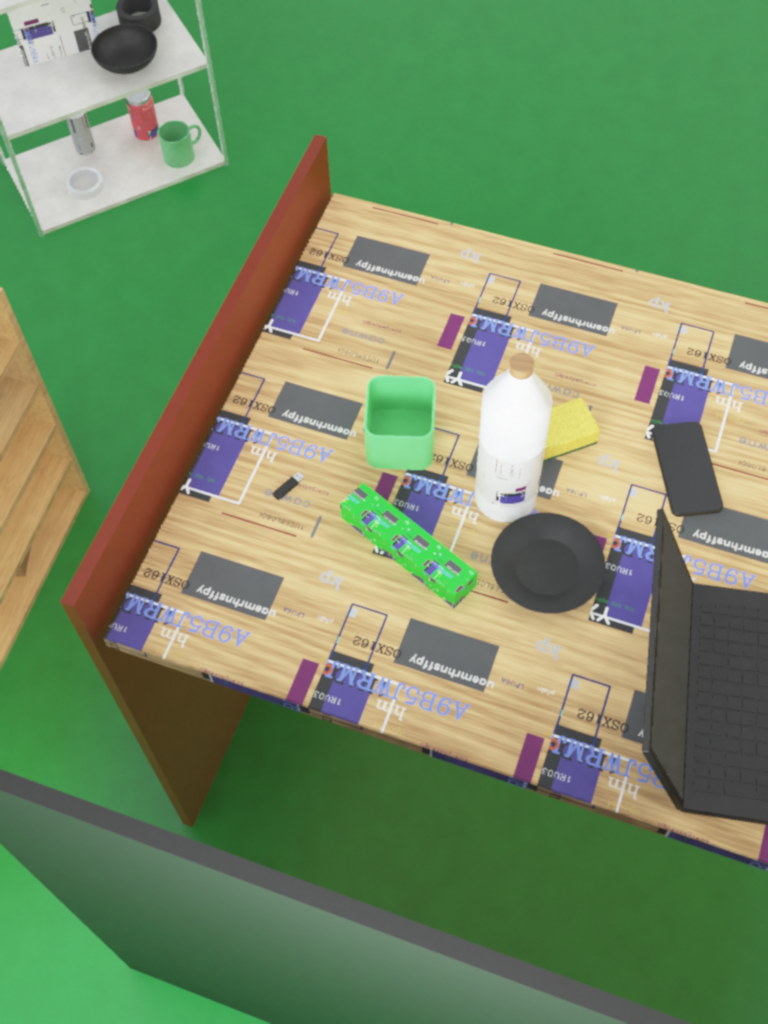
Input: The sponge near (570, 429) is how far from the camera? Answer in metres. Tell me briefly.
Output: In camera coordinates, the sponge near (570, 429) has a depth of 1.79 m.
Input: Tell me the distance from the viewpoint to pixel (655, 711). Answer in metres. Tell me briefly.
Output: Relative to the camera, pixel (655, 711) sits at a depth of 1.42 m.
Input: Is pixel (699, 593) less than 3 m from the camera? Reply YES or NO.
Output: YES
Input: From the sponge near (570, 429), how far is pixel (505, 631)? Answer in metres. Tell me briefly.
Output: The 3D distance between the sponge near (570, 429) and pixel (505, 631) comes to 0.32 m.
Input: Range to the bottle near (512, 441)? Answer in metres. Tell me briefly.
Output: The camera sees the bottle near (512, 441) at a depth of 1.58 m.
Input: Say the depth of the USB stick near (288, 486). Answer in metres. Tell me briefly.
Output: The USB stick near (288, 486) is at a depth of 1.78 m.
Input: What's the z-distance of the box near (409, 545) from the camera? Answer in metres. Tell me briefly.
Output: The camera is separated from the box near (409, 545) by 1.69 m.
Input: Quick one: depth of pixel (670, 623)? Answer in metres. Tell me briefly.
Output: Pixel (670, 623) has a depth from the camera of 1.53 m.
